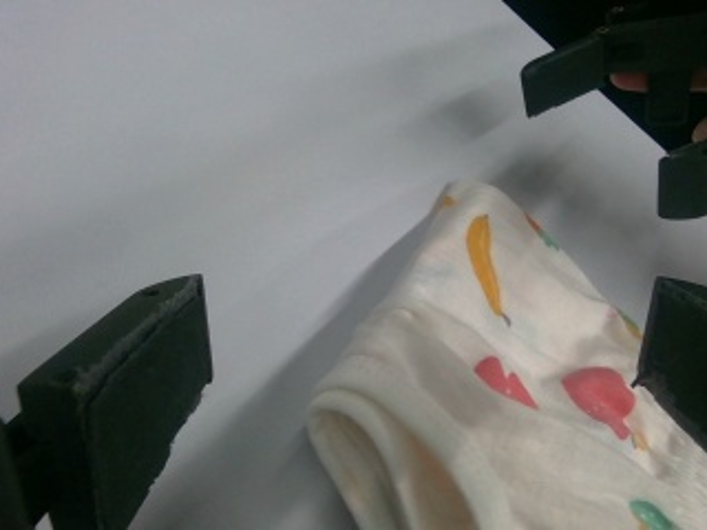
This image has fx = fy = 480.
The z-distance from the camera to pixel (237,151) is 0.178 metres.
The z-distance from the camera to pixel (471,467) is 0.108 metres.
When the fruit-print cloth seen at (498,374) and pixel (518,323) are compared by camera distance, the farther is pixel (518,323).
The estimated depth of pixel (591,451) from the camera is 0.124 metres.
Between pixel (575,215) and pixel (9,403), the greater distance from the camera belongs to pixel (575,215).
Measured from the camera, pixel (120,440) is 0.067 metres away.
